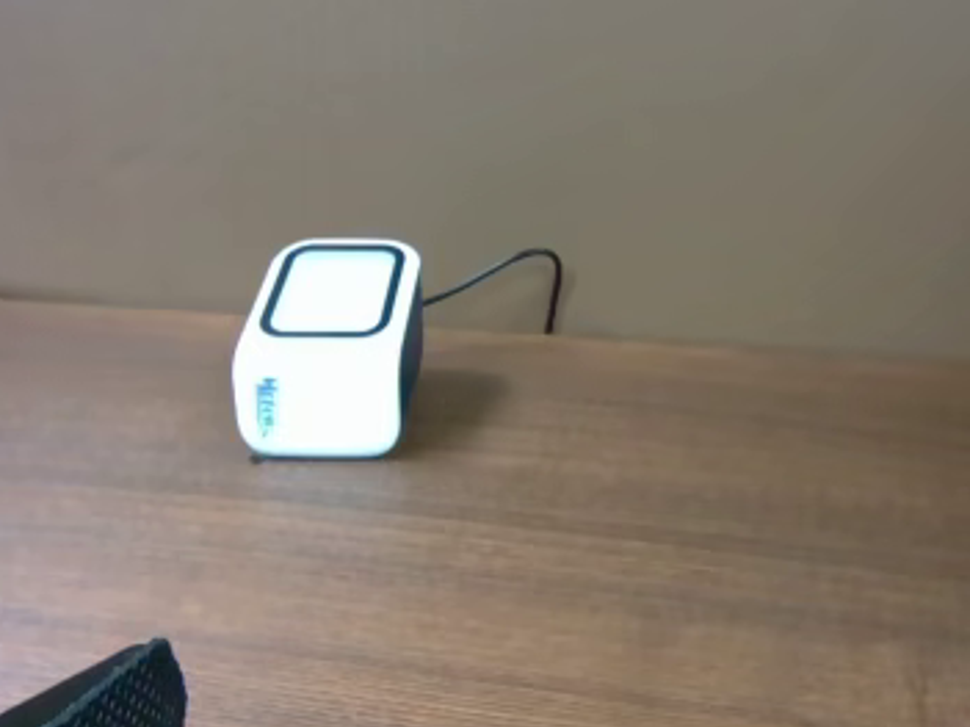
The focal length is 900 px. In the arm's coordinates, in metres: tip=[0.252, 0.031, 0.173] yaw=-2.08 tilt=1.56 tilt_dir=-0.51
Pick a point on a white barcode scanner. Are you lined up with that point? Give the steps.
White barcode scanner: pixel (330, 349)
Where the gripper would land, going straight down: below the image
Error right in the image ≈ -0.153 m
Error up in the image ≈ 0.365 m
Image right, in the arm's axes = (cos(yaw), sin(yaw)) = (cos(-2.08), sin(-2.08)) = (-0.487, -0.873)
Image up, in the arm's axes = (-sin(yaw), cos(yaw)) = (0.873, -0.487)
Move = error right · image right + error up · image up = -0.153 · (-0.487, -0.873) + 0.365 · (0.873, -0.487) = (0.393, -0.044) m
Goal = tip + move = (0.252, 0.031) + (0.393, -0.044) = (0.645, -0.013) m
Length of the move = √(0.393² + (-0.044)²) = 0.395 m
Lined up (within 0.02 m)? 0.395 ≥ 0.02, so no
